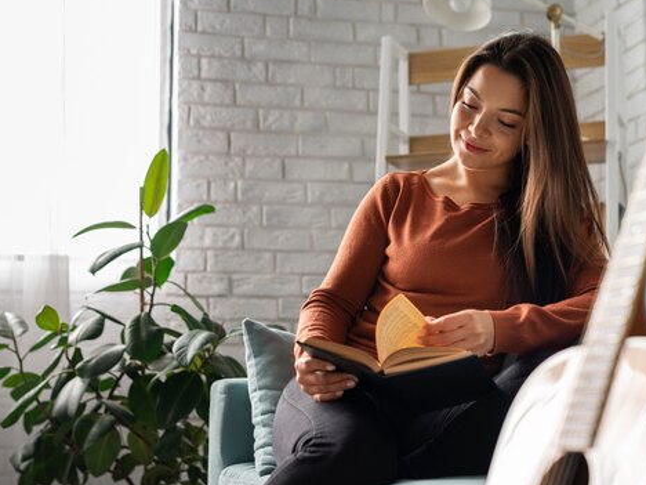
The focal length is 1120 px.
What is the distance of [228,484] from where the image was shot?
7.17 feet

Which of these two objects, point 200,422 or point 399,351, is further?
point 200,422

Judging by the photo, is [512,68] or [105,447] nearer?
[512,68]

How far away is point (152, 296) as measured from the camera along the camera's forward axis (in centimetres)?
321

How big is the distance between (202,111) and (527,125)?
6.07 ft

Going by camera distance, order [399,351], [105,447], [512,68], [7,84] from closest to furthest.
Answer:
1. [399,351]
2. [512,68]
3. [105,447]
4. [7,84]

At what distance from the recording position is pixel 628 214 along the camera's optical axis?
922 millimetres

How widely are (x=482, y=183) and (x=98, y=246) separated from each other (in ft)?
6.09

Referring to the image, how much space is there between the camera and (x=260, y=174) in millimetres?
3708

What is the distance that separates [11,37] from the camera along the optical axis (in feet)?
11.8

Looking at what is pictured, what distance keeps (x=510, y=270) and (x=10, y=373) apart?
6.66 ft

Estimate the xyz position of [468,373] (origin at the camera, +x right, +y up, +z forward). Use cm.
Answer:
(20, -18, 157)

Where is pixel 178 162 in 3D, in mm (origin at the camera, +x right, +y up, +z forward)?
(-467, 259, 3657)

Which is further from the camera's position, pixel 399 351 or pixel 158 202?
pixel 158 202

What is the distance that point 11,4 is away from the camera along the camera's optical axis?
360 centimetres

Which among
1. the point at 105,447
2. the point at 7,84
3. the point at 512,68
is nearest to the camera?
the point at 512,68

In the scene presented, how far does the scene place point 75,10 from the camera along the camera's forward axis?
3.63 meters

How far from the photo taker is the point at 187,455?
3.12m

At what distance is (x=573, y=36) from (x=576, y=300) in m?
1.73

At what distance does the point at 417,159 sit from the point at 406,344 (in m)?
1.73

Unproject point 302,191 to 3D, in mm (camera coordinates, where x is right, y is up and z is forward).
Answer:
(-66, 169, 3725)

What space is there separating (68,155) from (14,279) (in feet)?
1.41

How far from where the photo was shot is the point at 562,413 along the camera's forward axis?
3.17 feet
